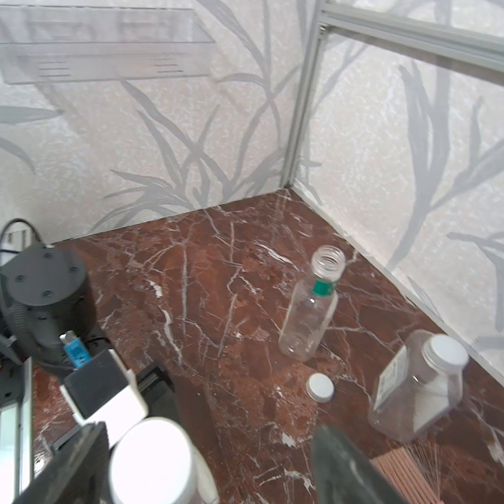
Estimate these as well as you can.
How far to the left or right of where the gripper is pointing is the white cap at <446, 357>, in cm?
right 27.4 centimeters
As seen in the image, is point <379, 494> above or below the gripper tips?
below
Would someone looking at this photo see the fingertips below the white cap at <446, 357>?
yes
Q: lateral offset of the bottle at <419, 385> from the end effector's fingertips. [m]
right 0.251 meters
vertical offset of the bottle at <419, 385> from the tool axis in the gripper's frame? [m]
down 0.195 meters
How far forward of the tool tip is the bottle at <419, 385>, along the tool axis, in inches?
about 8.0 inches
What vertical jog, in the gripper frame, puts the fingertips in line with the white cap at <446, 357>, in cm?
down 15.8 centimeters
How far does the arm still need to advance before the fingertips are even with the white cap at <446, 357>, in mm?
about 208 millimeters
